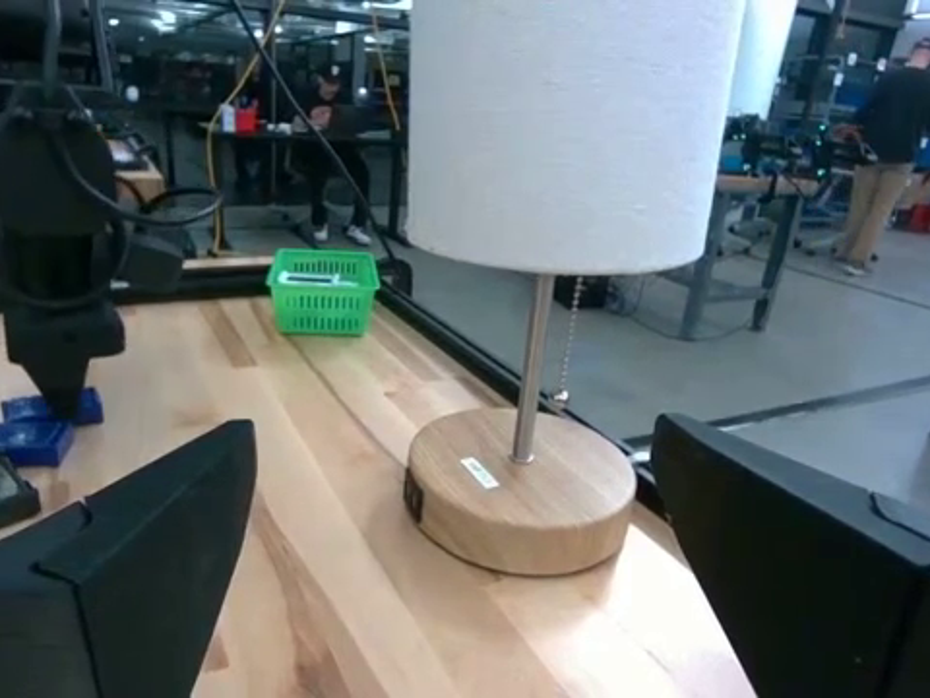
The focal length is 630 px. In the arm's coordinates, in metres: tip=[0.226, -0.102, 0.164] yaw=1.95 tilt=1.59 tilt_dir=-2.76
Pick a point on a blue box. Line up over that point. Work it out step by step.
Blue box: pixel (33, 443)
Where the gripper would land: below the picture
Error right in the picture ≈ -0.244 m
Error up in the picture ≈ 0.259 m
Picture right, in the arm's axes = (cos(yaw), sin(yaw)) = (cos(1.95), sin(1.95)) = (-0.370, 0.929)
Picture up, in the arm's axes = (-sin(yaw), cos(yaw)) = (-0.929, -0.370)
Move = error right · picture right + error up · picture up = -0.244 · (-0.370, 0.929) + 0.259 · (-0.929, -0.370) = (-0.150, -0.323) m
Target = tip + move = (0.226, -0.102) + (-0.150, -0.323) = (0.076, -0.425) m
Length of the move = √((-0.150)² + (-0.323)²) = 0.356 m
Already lined up (within 0.02 m)? 0.356 ≥ 0.02, so no
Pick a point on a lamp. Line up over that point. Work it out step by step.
Lamp: pixel (572, 97)
Where the gripper would land: below the picture
Error right in the picture ≈ 0.051 m
Error up in the picture ≈ 0.174 m
Picture right, in the arm's axes = (cos(yaw), sin(yaw)) = (cos(1.95), sin(1.95)) = (-0.370, 0.929)
Picture up, in the arm's axes = (-sin(yaw), cos(yaw)) = (-0.929, -0.370)
Move = error right · picture right + error up · picture up = 0.051 · (-0.370, 0.929) + 0.174 · (-0.929, -0.370) = (-0.181, -0.017) m
Target = tip + move = (0.226, -0.102) + (-0.181, -0.017) = (0.045, -0.119) m
Length of the move = √((-0.181)² + (-0.017)²) = 0.182 m
Already lined up (within 0.02 m)? 0.182 ≥ 0.02, so no
